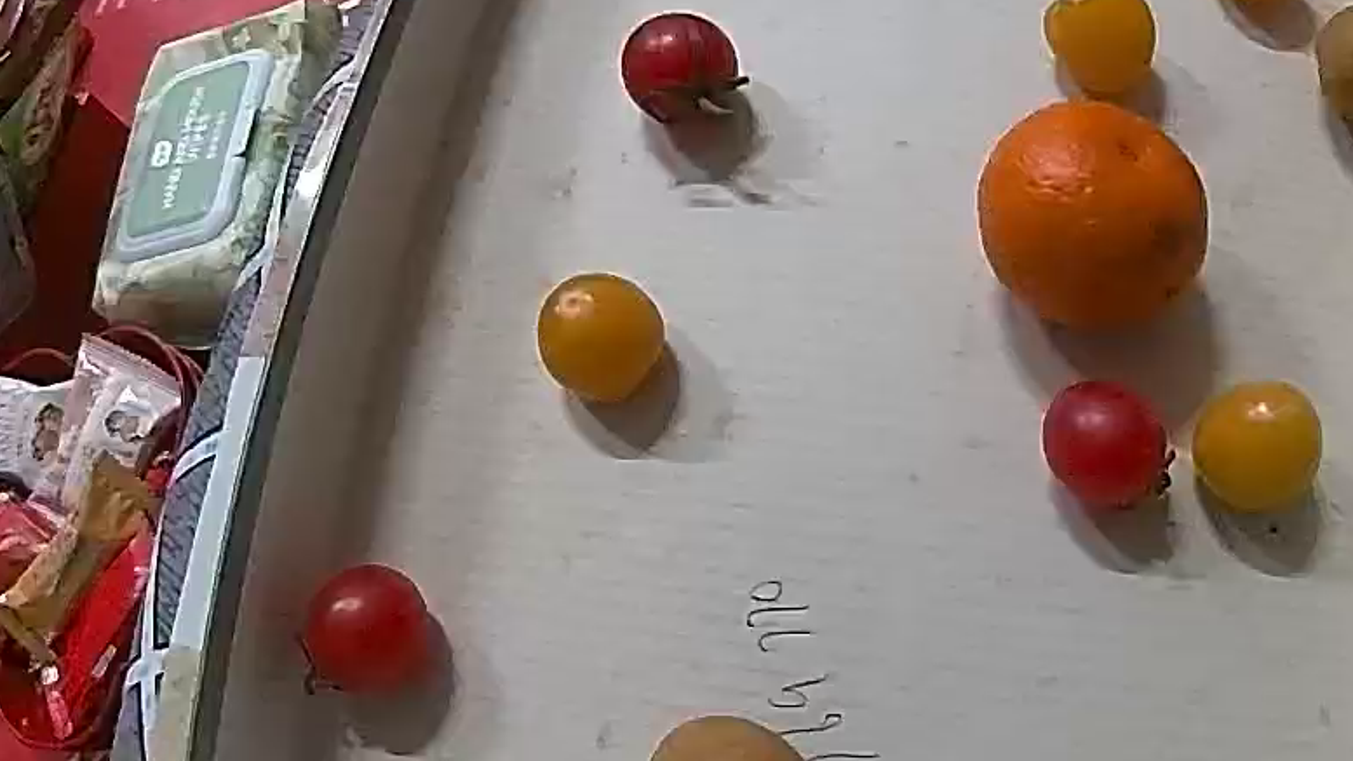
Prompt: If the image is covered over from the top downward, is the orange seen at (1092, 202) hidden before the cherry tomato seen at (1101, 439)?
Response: yes

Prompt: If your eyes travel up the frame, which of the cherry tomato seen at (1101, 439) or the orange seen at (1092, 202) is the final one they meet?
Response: the orange

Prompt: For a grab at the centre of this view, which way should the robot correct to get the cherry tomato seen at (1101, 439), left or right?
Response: right

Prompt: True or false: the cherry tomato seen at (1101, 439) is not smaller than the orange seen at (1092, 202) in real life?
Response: false

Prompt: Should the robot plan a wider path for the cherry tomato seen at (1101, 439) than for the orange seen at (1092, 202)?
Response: no

